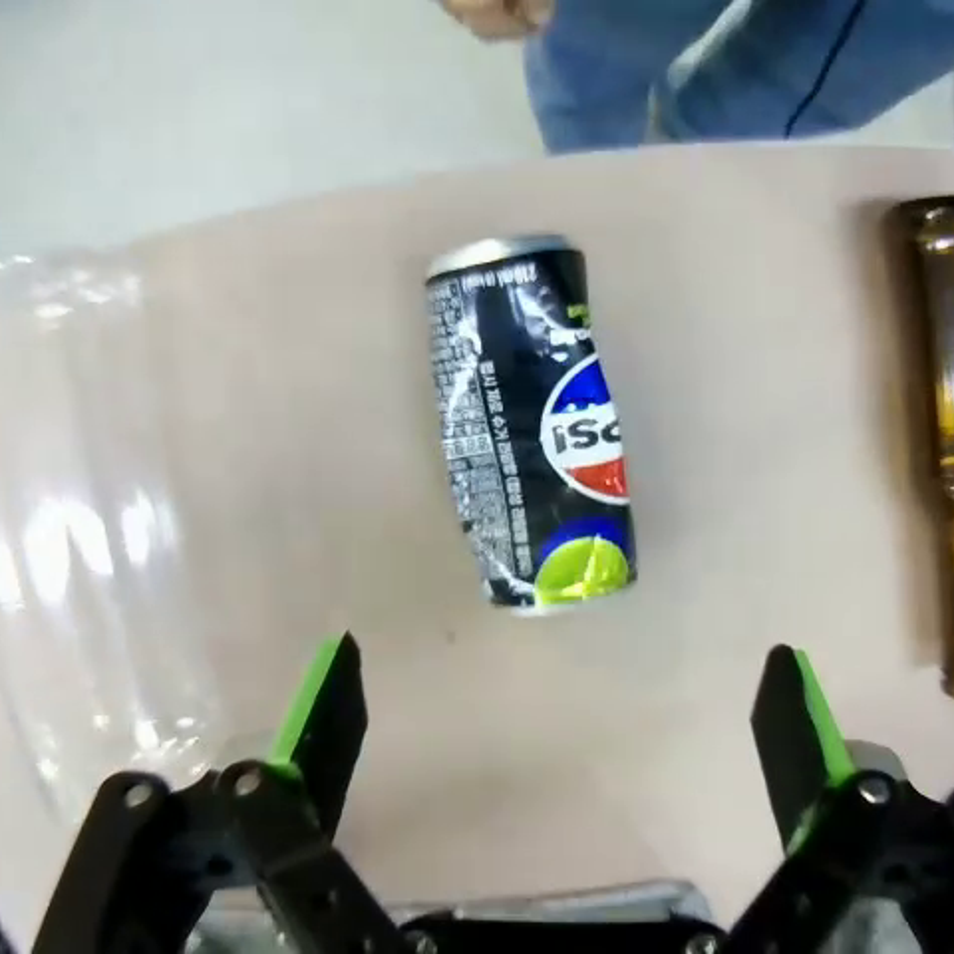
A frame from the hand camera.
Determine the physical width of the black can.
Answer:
Looks like 0.054m.
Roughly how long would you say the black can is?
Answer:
Probably 0.113m.
